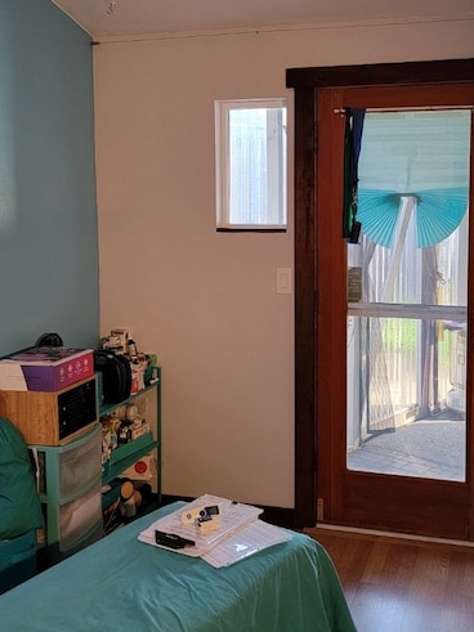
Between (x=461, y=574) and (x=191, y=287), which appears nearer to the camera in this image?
(x=461, y=574)

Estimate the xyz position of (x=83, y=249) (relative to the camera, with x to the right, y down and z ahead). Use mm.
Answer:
(-753, -338, 3361)

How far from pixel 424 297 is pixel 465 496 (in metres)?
0.92

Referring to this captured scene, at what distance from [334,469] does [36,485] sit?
4.39 feet

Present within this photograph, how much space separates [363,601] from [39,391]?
150cm

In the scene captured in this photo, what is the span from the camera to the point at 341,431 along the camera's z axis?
3.18 meters

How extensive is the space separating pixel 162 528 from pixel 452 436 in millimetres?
1548

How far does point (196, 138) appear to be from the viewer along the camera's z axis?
10.5 ft

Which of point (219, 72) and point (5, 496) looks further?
point (219, 72)

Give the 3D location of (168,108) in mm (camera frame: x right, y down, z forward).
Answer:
(-335, -1020, 3237)

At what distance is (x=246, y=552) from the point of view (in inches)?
73.6

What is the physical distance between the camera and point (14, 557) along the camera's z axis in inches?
99.0

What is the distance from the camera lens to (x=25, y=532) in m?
2.56

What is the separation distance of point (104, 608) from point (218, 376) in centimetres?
173

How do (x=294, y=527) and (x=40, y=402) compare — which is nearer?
(x=40, y=402)

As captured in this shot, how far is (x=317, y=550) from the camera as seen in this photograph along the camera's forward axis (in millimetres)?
1996

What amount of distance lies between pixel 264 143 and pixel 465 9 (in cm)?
109

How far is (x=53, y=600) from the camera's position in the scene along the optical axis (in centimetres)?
174

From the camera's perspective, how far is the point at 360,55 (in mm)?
2870

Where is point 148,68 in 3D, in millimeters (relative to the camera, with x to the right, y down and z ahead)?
(-431, -1217, 3235)

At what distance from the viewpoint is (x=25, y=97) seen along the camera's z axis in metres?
2.87
